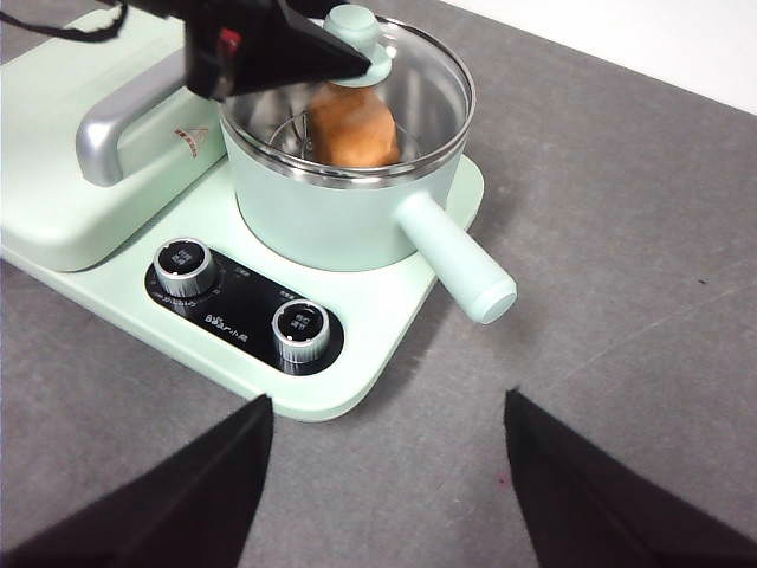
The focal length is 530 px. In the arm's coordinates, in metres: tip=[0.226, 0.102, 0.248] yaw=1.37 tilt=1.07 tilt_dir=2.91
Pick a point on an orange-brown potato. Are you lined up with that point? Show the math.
Orange-brown potato: pixel (353, 124)
Where the gripper would land, going straight down: below the picture
Gap right in the picture ≈ -0.018 m
Gap up in the picture ≈ 0.225 m
Picture right, in the arm's axes = (cos(yaw), sin(yaw)) = (cos(1.37), sin(1.37)) = (0.199, 0.980)
Picture up, in the arm's axes = (-sin(yaw), cos(yaw)) = (-0.980, 0.199)
Move = gap right × picture right + gap up × picture up = -0.018 × (0.199, 0.980) + 0.225 × (-0.980, 0.199) = (-0.224, 0.027) m
Target = tip + move = (0.226, 0.102) + (-0.224, 0.027) = (0.002, 0.129) m
Distance to move = √((-0.224)² + 0.027²) = 0.226 m
Lined up (within 0.02 m)? 0.226 ≥ 0.02, so no
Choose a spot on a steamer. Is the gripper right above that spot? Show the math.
Steamer: pixel (321, 213)
Where the gripper would land, going straight down: below the picture
Gap right in the picture ≈ -0.035 m
Gap up in the picture ≈ 0.175 m
Picture right, in the arm's axes = (cos(yaw), sin(yaw)) = (cos(1.37), sin(1.37)) = (0.199, 0.980)
Picture up, in the arm's axes = (-sin(yaw), cos(yaw)) = (-0.980, 0.199)
Move = gap right × picture right + gap up × picture up = -0.035 × (0.199, 0.980) + 0.175 × (-0.980, 0.199) = (-0.178, 0.001) m
Target = tip + move = (0.226, 0.102) + (-0.178, 0.001) = (0.048, 0.103) m
Distance to move = √((-0.178)² + 0.001²) = 0.178 m
Lined up (within 0.02 m)? 0.178 ≥ 0.02, so no
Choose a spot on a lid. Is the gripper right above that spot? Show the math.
Lid: pixel (438, 83)
Where the gripper would land, going straight down: below the picture
Gap right in the picture ≈ 0.036 m
Gap up in the picture ≈ 0.271 m
Picture right, in the arm's axes = (cos(yaw), sin(yaw)) = (cos(1.37), sin(1.37)) = (0.199, 0.980)
Picture up, in the arm's axes = (-sin(yaw), cos(yaw)) = (-0.980, 0.199)
Move = gap right × picture right + gap up × picture up = 0.036 × (0.199, 0.980) + 0.271 × (-0.980, 0.199) = (-0.258, 0.089) m
Target = tip + move = (0.226, 0.102) + (-0.258, 0.089) = (-0.032, 0.191) m
Distance to move = √((-0.258)² + 0.089²) = 0.273 m
Lined up (within 0.02 m)? 0.273 ≥ 0.02, so no
